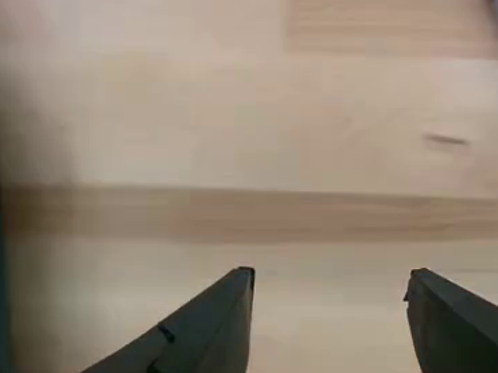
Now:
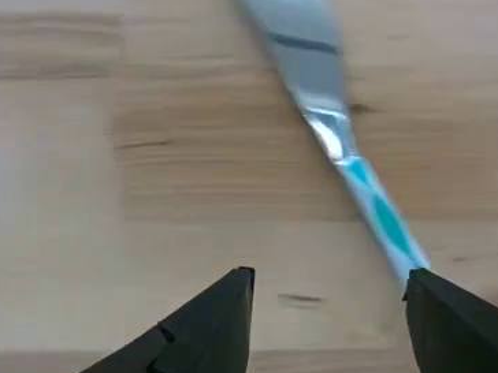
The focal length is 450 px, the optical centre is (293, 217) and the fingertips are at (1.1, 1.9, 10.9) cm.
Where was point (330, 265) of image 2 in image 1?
[478, 106]
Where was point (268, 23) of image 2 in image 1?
out of view
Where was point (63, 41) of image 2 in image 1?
out of view
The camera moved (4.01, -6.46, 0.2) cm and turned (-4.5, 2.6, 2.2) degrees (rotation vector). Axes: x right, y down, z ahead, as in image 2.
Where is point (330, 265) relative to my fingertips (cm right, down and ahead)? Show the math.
Same point in image 1: (478, 106)
Lens distortion: small
Without the rotation = (478, 106) rotated by (4.5, -2.6, -2.2) degrees = (453, 63)
Disparity in y = 63 - 265 = -202 px
Pixels from centre = 63 - 217 = -154 px
Depth = (focal length * move down - pixels from centre * move ahead) / disparity = (450 * (-6.46) - (-154) * 0.2) / (-202) = (-2907 - (-30.8)) / (-202) = -2876.2 / (-202) = 14.2 cm
Right of the camera = (x - centre x) * depth / focal length = (330 - 293) * 14.2 / 450 = 1.2 cm
Down from the camera = (y - centre y) * depth / focal length = (265 - 217) * 14.2 / 450 = 1.5 cm
Offset = (right, down, depth) - fingertips = (1.2, 1.5, 14.2) - (1.1, 1.9, 10.9) = (0.1, -0.4, 3.3) cm
Would the fingertips close on that exact spot? no
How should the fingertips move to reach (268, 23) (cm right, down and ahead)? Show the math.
Same point in image 1: out of view, so can't triangulate
Depth by eye ~ 11.7 cm
Right of the camera = (x - centre x) * depth / focal length = (268 - 293) * 11.7 / 450 = -0.7 cm
Down from the camera = (y - centre y) * depth / focal length = (23 - 217) * 11.7 / 450 = -5.0 cm
Offset = (right, down, depth) - fingertips = (-0.7, -5.0, 11.7) - (1.1, 1.9, 10.9) = (-1.8, -6.9, 0.8) cm
Would the fingertips close on that exact spot? no
